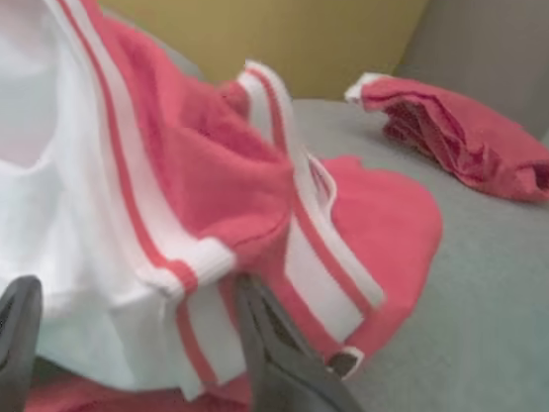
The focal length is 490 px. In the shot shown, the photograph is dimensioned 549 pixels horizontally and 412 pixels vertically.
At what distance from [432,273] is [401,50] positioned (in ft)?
2.140

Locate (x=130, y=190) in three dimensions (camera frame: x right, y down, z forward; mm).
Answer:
(-32, -4, 105)

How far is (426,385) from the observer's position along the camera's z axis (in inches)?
7.88

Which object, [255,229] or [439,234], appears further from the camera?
[439,234]

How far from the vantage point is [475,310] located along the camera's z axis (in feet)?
0.865

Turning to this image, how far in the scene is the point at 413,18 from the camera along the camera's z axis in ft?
2.740

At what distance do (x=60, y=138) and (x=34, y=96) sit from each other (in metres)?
0.024

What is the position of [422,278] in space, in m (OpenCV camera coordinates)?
(0.047, 0.025, 0.176)

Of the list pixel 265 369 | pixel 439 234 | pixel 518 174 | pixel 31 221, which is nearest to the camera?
pixel 265 369

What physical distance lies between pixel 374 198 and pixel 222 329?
12.1 cm

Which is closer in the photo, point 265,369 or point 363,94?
point 265,369

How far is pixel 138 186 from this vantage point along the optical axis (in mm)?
107

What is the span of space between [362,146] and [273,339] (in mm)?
372

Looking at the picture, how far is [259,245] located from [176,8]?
2.522 ft

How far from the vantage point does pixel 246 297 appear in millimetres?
97

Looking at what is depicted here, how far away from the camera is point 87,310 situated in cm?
9.4

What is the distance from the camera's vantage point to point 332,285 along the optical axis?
13.4 cm

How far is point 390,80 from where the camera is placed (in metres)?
0.471

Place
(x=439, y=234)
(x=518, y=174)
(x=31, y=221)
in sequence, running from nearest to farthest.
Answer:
(x=31, y=221)
(x=439, y=234)
(x=518, y=174)

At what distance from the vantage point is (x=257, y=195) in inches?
4.29

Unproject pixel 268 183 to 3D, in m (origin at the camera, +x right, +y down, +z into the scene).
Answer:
(-0.002, -0.005, 0.109)

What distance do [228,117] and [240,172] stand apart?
0.015 m

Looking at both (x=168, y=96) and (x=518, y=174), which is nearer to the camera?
(x=168, y=96)
